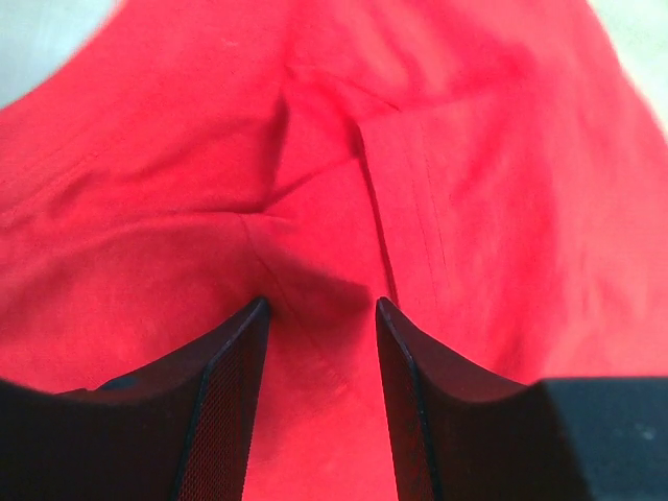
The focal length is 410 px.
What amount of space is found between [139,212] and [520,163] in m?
0.142

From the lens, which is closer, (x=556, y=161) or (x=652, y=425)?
(x=652, y=425)

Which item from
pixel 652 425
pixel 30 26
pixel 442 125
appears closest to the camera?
pixel 652 425

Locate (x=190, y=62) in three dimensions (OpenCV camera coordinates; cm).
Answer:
(-4.7, -6.3, 13.1)

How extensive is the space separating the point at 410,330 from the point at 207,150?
9.0cm

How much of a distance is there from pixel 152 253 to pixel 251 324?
47 mm

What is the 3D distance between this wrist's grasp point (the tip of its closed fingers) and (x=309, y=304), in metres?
0.005

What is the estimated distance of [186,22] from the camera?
4.99 inches

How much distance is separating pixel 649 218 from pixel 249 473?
0.655 feet

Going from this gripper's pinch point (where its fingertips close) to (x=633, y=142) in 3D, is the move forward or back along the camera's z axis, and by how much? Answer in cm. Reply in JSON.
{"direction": "forward", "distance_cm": 2.3}

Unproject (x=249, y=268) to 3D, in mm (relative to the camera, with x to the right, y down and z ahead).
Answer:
(-31, 5, 145)

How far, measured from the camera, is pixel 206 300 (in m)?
0.145

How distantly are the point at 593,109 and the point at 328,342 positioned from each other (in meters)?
0.144

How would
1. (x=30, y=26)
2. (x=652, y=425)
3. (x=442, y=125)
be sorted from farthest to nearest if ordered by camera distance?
(x=442, y=125) → (x=30, y=26) → (x=652, y=425)

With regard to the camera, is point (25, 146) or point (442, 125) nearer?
point (25, 146)

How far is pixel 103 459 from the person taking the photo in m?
0.053

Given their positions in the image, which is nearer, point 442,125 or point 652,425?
point 652,425

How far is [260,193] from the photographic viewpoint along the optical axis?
0.466 feet

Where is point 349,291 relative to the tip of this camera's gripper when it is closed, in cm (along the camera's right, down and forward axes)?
(1.1, -0.5, 0.4)

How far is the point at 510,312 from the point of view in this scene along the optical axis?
0.553 feet

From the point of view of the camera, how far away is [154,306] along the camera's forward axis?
0.464 ft

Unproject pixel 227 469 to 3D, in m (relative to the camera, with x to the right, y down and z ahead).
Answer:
(-0.026, 0.050, 0.095)

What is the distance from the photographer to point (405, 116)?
0.493 ft

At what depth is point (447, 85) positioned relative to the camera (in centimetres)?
15.2

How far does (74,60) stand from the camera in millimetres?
122

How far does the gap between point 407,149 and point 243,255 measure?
0.071 m

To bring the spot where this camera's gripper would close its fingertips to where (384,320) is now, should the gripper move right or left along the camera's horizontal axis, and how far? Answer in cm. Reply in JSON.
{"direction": "right", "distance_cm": 2.1}
